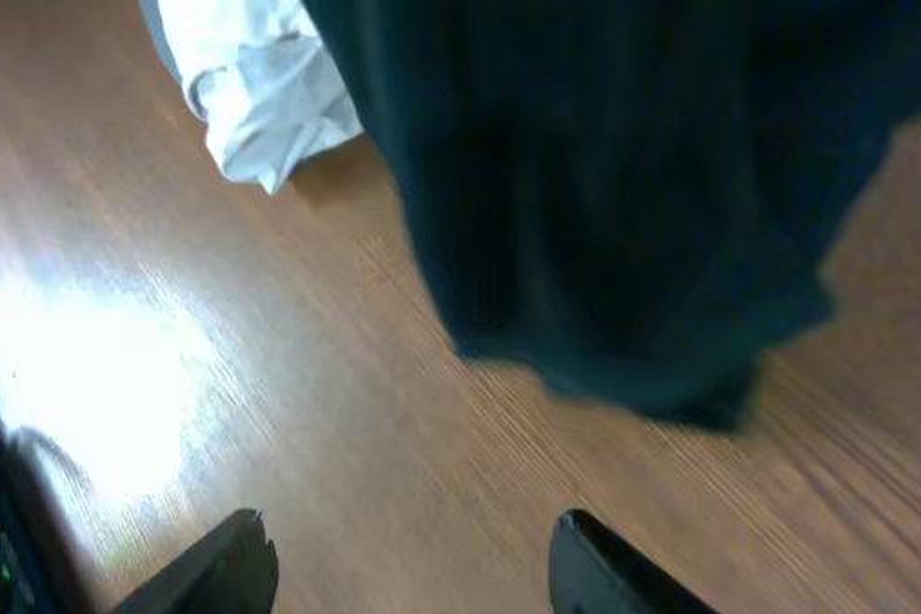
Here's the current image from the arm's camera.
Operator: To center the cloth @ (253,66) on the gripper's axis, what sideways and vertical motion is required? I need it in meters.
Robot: Left 0.081 meters; up 0.067 meters
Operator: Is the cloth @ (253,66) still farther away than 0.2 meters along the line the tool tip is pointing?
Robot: Yep
